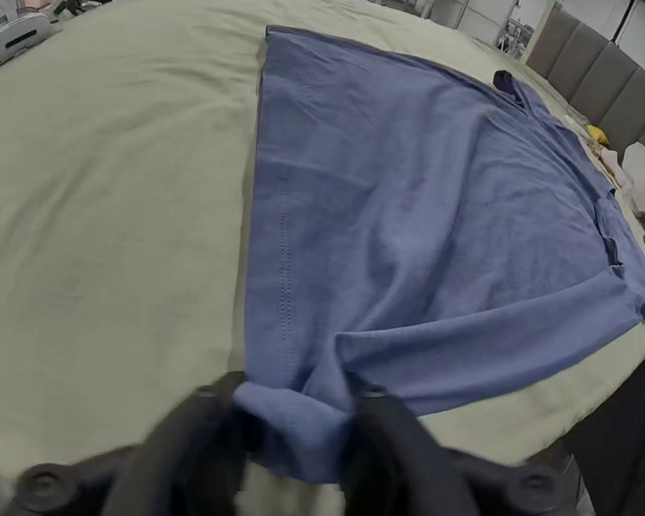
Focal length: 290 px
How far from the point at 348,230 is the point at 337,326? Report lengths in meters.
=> 0.061 m
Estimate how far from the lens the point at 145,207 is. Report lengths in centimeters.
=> 14.1 cm
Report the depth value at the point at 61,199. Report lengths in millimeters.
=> 128 mm
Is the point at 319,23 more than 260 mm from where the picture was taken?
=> yes
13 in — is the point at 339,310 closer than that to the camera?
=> yes
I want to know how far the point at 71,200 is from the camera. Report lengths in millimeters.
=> 130 mm
